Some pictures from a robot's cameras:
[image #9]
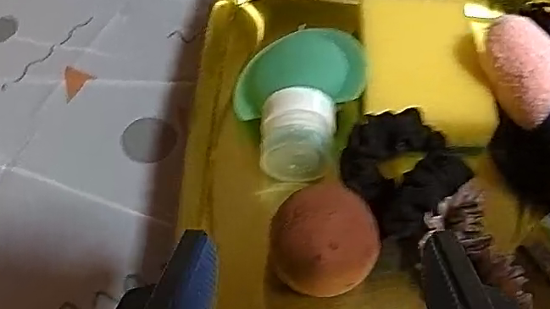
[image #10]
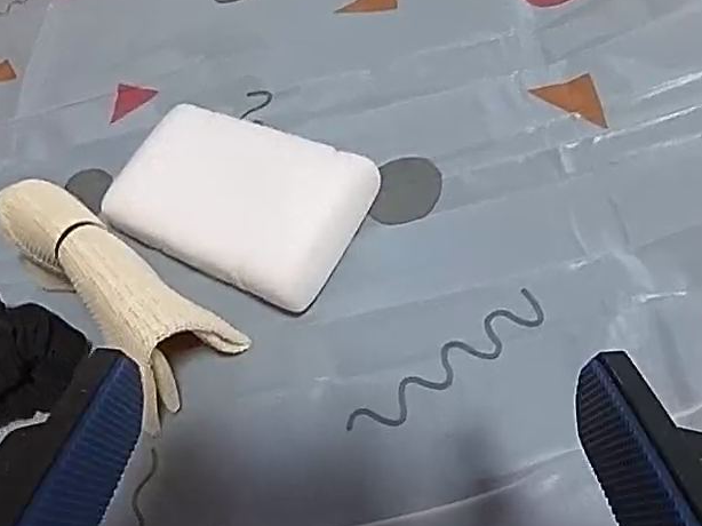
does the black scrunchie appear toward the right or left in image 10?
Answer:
Left.
